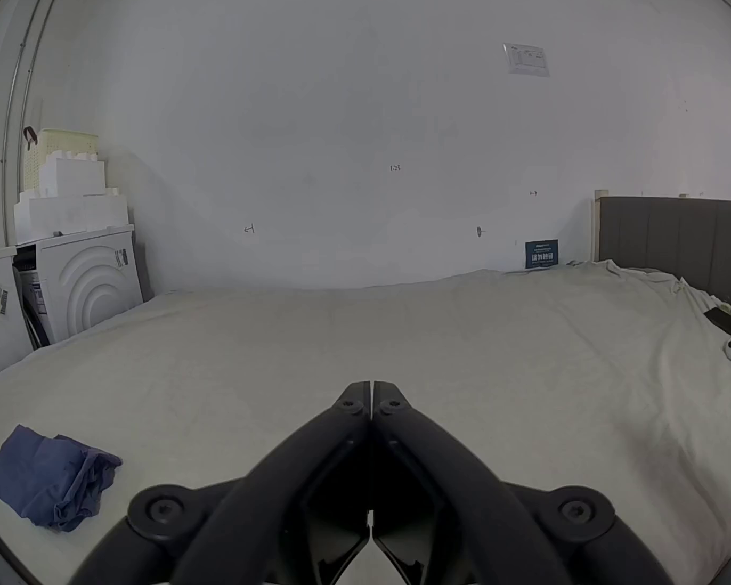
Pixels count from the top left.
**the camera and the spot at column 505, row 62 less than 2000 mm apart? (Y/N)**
Y

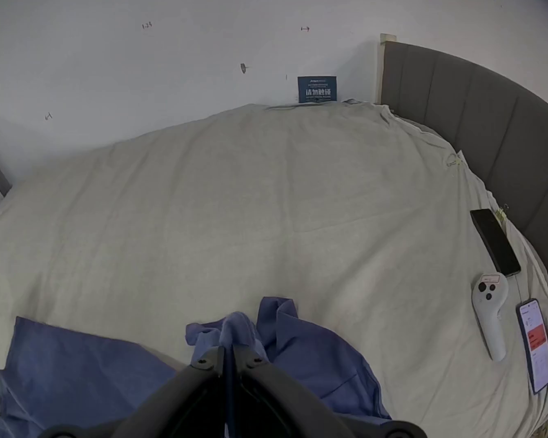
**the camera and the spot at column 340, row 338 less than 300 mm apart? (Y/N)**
Y

